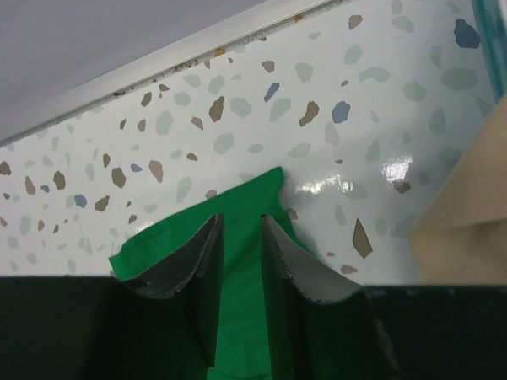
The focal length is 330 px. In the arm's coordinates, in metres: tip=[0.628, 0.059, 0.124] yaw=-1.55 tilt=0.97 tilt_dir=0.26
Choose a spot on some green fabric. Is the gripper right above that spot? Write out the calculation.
Green fabric: at (243, 344)
Going straight down, the gripper lands at: (289, 213)
Gap right in the picture ≈ -0.039 m
Gap up in the picture ≈ -0.104 m
Picture right, in the arm's axes = (cos(yaw), sin(yaw)) = (cos(-1.55), sin(-1.55)) = (0.021, -1.000)
Picture up, in the arm's axes = (-sin(yaw), cos(yaw)) = (1.000, 0.021)
Move = gap right × picture right + gap up × picture up = -0.039 × (0.021, -1.000) + (-0.104) × (1.000, 0.021) = (-0.105, 0.037) m
Goal = tip + move = (0.628, 0.059) + (-0.105, 0.037) = (0.523, 0.096) m
Distance to move = √((-0.105)² + 0.037²) = 0.111 m
Lined up (within 0.02 m)? 0.111 ≥ 0.02, so no
